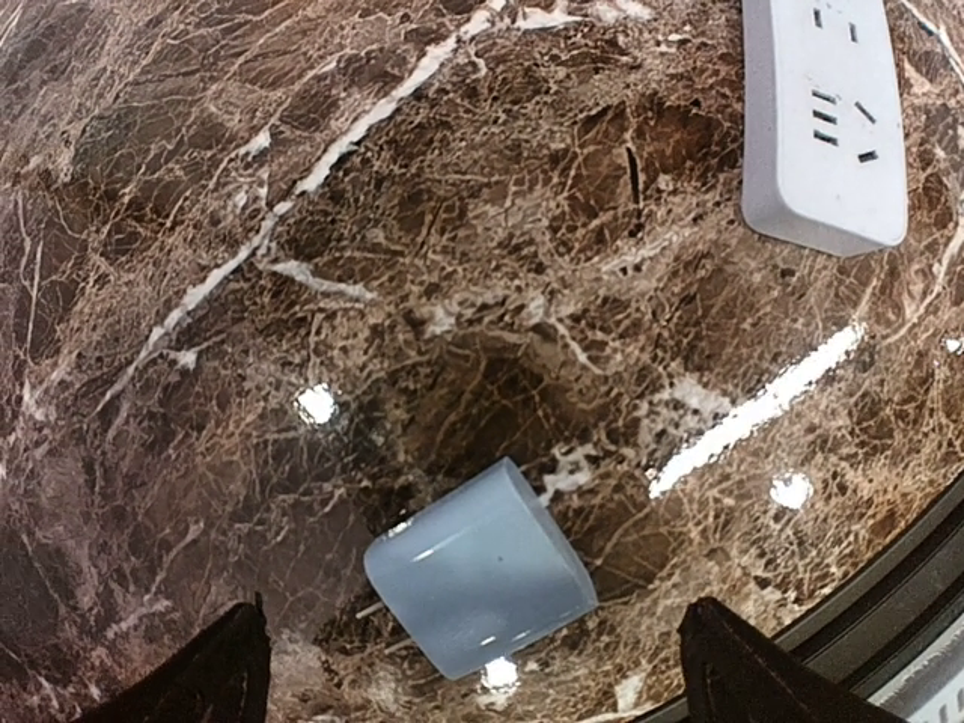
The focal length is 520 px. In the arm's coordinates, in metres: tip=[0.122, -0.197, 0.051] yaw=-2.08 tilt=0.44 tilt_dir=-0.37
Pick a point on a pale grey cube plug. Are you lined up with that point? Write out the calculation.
Pale grey cube plug: at (479, 576)
Spot straight below the gripper: (486, 602)
Offset right in the image ≈ -0.002 m
Offset up in the image ≈ 0.007 m
Image right, in the arm's axes = (cos(yaw), sin(yaw)) = (cos(-2.08), sin(-2.08)) = (-0.487, -0.873)
Image up, in the arm's axes = (-sin(yaw), cos(yaw)) = (0.873, -0.487)
Move = offset right × image right + offset up × image up = -0.002 × (-0.487, -0.873) + 0.007 × (0.873, -0.487) = (0.007, -0.002) m
Goal = tip + move = (0.122, -0.197) + (0.007, -0.002) = (0.129, -0.199) m
Distance to move = √(0.007² + (-0.002)²) = 0.007 m
Lined up (within 0.02 m)? 0.007 < 0.02, so yes
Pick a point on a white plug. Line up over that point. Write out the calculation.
White plug: at (824, 164)
Spot straight below the gripper: (486, 602)
Offset right in the image ≈ 0.088 m
Offset up in the image ≈ 0.102 m
Image right, in the arm's axes = (cos(yaw), sin(yaw)) = (cos(-2.08), sin(-2.08)) = (-0.487, -0.873)
Image up, in the arm's axes = (-sin(yaw), cos(yaw)) = (0.873, -0.487)
Move = offset right × image right + offset up × image up = 0.088 × (-0.487, -0.873) + 0.102 × (0.873, -0.487) = (0.046, -0.126) m
Goal = tip + move = (0.122, -0.197) + (0.046, -0.126) = (0.168, -0.323) m
Distance to move = √(0.046² + (-0.126)²) = 0.134 m
Lined up before the move (within 0.02 m)? 0.134 ≥ 0.02, so no
